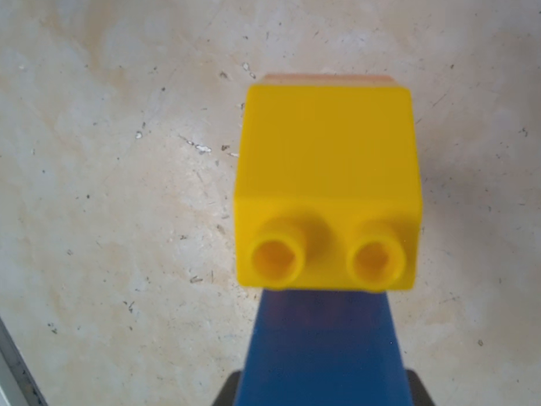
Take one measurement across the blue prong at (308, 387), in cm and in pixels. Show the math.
Real size ≈ 3.3 cm
Endpoints: (237, 387), (409, 387)
Size in the image = 409 − 237 = 172 px
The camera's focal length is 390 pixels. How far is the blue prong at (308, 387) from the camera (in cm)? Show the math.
Distance = focal length × real size / size in the image = 390 × 3.3 / 172 = 7.5 cm
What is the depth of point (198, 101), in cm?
23.0
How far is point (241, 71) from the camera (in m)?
0.223
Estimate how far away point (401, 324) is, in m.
0.222
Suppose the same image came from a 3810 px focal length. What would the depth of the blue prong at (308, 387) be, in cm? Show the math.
Distance = focal length × real size / size in the image = 3810 × 3.3 / 172 = 73.1 cm
